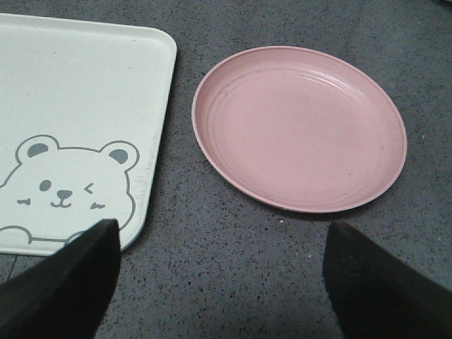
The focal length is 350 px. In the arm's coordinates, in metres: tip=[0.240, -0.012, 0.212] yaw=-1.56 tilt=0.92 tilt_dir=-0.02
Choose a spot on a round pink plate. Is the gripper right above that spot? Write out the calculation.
Round pink plate: pixel (296, 127)
Spot straight below the gripper: (211, 313)
Offset right in the image ~ 0.079 m
Offset up in the image ~ 0.171 m
Image right, in the arm's axes = (cos(yaw), sin(yaw)) = (cos(-1.56), sin(-1.56)) = (0.011, -1.000)
Image up, in the arm's axes = (-sin(yaw), cos(yaw)) = (1.000, 0.011)
Move = offset right * image right + offset up * image up = 0.079 * (0.011, -1.000) + 0.171 * (1.000, 0.011) = (0.172, -0.077) m
New position = tip + move = (0.240, -0.012) + (0.172, -0.077) = (0.412, -0.089) m
Length of the move = sqrt(0.172**2 + (-0.077)**2) = 0.188 m
Lined up (within 0.02 m)? 0.188 >= 0.02, so no
